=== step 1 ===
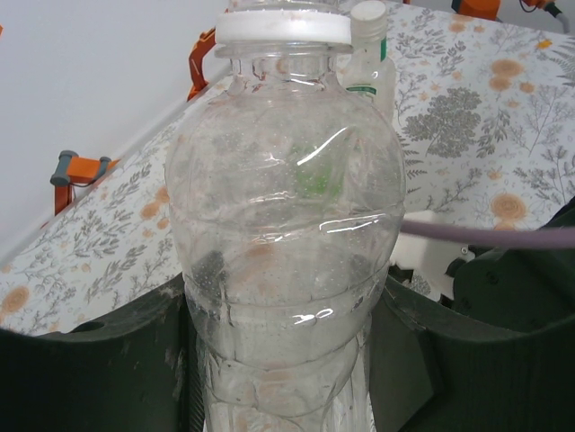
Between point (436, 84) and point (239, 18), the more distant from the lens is point (436, 84).
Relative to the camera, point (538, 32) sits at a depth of 612 mm.
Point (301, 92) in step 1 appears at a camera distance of 75 mm.
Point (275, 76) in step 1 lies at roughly 74 mm from the camera.
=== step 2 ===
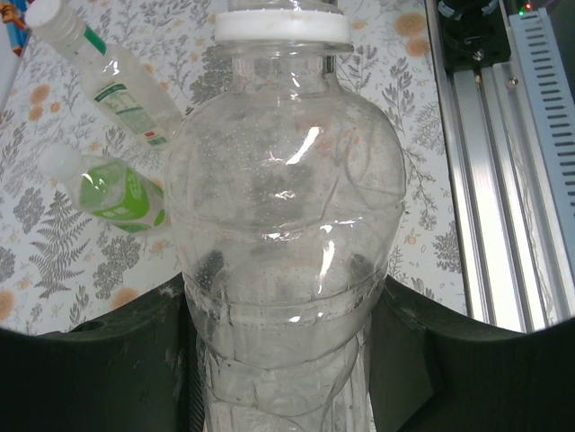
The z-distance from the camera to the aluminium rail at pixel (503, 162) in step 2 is 369 mm.
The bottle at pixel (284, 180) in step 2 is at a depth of 68 mm.
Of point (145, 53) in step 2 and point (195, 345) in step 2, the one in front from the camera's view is point (195, 345) in step 2.
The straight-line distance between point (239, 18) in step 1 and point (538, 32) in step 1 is 762 mm.
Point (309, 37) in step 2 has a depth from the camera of 70 mm.
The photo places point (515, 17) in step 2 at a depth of 424 mm.
